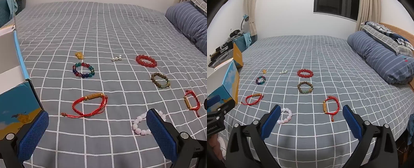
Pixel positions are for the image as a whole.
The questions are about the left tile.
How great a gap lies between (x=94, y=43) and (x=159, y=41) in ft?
1.276

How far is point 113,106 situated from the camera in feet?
0.858

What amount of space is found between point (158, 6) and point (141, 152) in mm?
1394

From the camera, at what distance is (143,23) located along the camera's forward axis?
2.664 feet

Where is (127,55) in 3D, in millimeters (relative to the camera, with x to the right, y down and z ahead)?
(87, -102, 421)

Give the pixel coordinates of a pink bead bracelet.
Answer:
(141, 126)

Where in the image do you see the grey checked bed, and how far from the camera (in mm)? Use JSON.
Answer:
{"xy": [118, 28], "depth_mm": 655}

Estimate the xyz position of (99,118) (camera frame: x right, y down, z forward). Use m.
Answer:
(-0.007, 0.070, 0.238)

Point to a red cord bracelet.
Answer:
(89, 105)

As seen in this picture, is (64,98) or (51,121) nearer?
(51,121)

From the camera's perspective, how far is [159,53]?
18.53 inches

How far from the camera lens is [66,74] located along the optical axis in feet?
1.026

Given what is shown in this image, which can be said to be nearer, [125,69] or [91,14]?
[125,69]

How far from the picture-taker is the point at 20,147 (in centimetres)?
5.5

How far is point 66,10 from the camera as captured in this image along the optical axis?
822 millimetres

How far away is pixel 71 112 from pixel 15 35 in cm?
23.1

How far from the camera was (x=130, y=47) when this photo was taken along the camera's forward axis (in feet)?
1.584

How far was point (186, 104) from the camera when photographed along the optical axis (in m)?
0.276

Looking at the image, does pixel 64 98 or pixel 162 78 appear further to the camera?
pixel 162 78

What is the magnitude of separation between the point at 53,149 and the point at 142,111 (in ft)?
0.653
